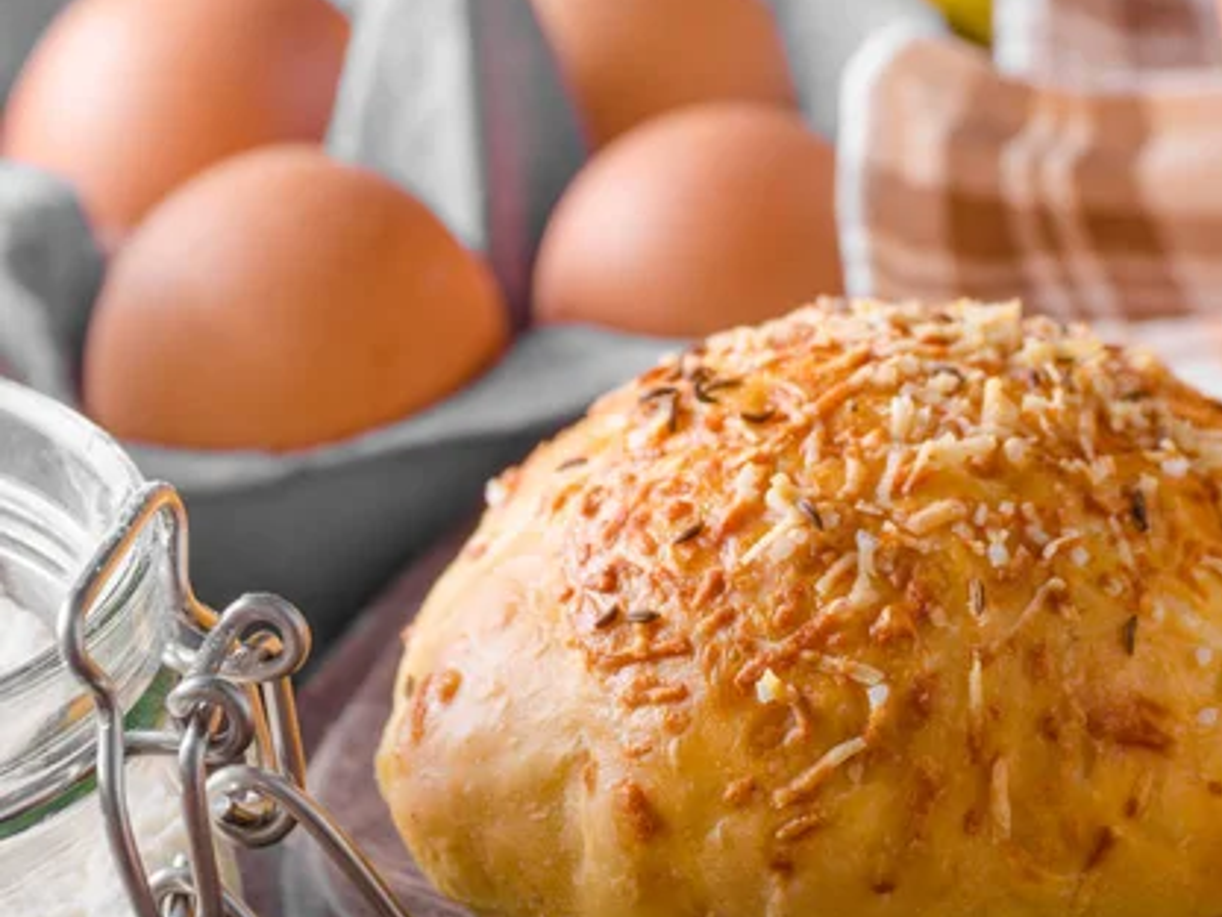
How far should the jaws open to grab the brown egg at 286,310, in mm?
49
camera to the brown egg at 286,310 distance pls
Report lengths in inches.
15.3
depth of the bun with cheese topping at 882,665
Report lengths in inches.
11.2
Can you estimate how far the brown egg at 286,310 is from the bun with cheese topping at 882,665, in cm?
13.2
